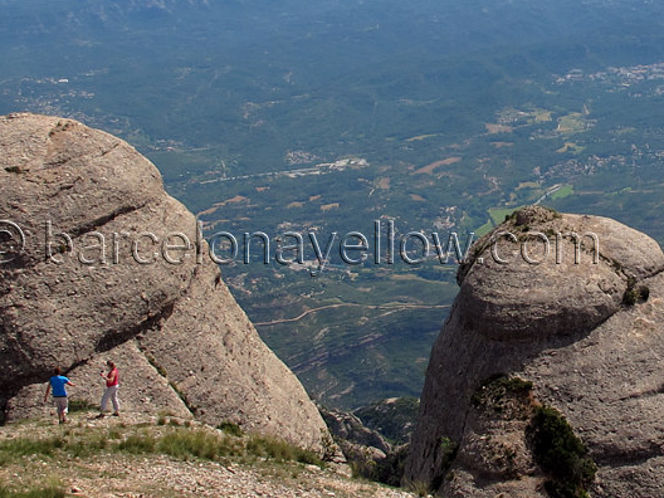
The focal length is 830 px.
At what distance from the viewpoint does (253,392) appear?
29897mm

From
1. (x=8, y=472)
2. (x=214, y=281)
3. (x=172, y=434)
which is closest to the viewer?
(x=8, y=472)

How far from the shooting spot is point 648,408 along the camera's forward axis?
26.1m

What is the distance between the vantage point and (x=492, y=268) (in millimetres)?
28711

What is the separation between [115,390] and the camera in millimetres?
25364

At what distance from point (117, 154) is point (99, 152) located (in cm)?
70

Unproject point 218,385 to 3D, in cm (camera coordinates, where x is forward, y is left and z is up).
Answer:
(2891, 398, -477)

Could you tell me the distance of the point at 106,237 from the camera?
27.8 metres

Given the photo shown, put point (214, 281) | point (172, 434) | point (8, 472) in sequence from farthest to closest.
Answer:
point (214, 281), point (172, 434), point (8, 472)

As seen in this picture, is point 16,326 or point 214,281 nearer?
point 16,326

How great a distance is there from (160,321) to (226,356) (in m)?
2.86

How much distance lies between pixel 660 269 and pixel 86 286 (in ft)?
64.3

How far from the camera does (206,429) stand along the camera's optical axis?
26.1 metres

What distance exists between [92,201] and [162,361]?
5.93 metres

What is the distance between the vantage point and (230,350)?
30.2m

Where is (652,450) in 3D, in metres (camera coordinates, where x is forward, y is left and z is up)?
(25.77, -9.69, -6.12)

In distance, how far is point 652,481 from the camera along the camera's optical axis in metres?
25.6

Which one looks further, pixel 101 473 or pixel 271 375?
pixel 271 375

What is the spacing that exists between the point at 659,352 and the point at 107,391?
17442 mm

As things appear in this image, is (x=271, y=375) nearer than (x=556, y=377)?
No

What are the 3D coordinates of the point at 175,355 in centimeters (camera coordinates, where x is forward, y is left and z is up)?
(2840, 539, -366)

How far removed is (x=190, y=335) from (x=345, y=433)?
36201 millimetres

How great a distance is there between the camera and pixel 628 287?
28.1m
